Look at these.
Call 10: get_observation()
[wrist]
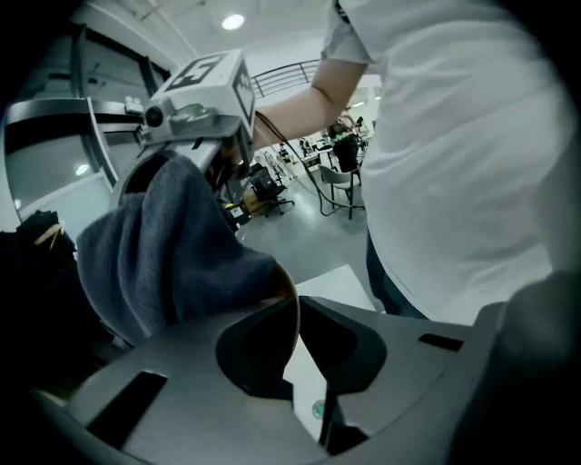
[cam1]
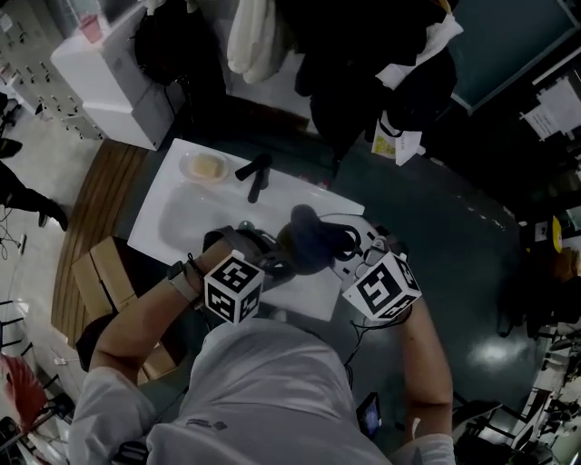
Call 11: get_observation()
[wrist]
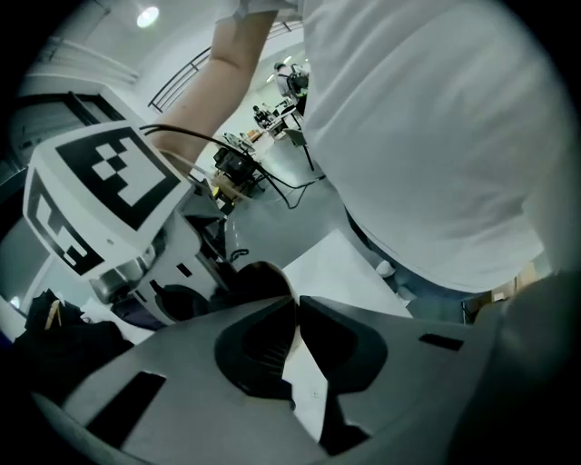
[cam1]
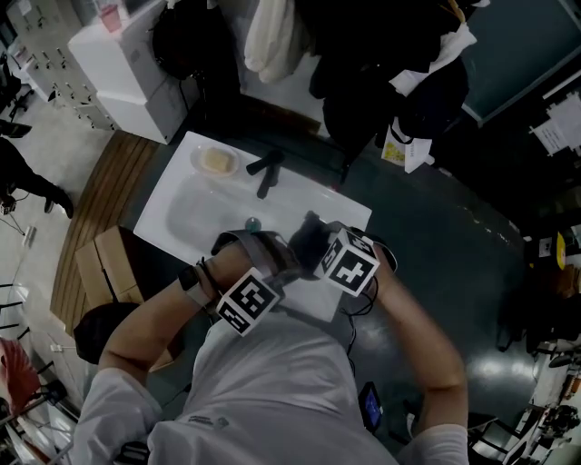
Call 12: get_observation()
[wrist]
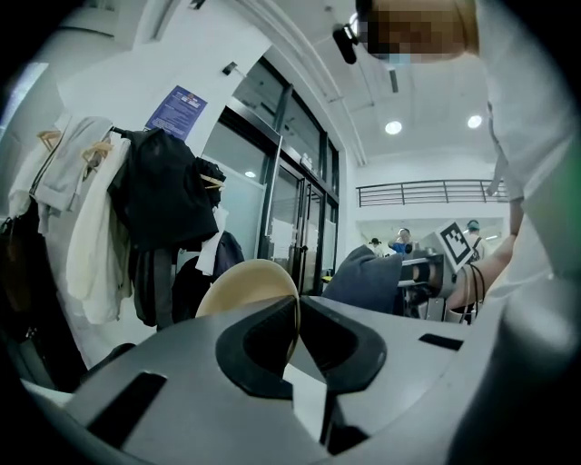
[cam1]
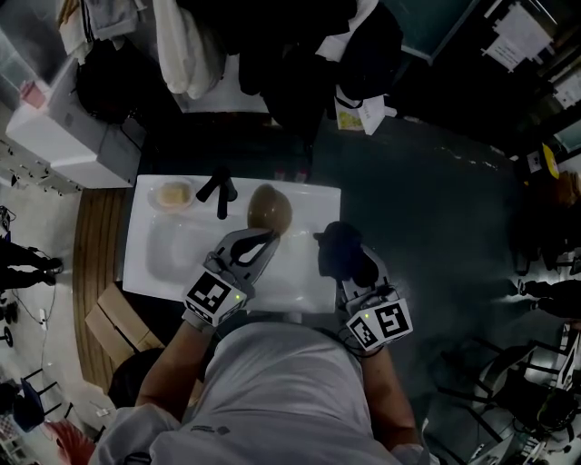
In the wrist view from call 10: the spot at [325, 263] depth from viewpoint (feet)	5
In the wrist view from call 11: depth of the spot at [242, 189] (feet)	10
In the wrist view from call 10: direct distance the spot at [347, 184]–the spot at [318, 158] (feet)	7
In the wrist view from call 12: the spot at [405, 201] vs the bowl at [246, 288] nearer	bowl at [246, 288]
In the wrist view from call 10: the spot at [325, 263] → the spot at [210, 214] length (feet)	5
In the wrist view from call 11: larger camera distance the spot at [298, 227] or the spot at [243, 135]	spot at [243, 135]
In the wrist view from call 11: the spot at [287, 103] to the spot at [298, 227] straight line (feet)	12
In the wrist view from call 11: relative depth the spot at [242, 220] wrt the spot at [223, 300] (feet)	8
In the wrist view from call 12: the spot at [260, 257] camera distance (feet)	5
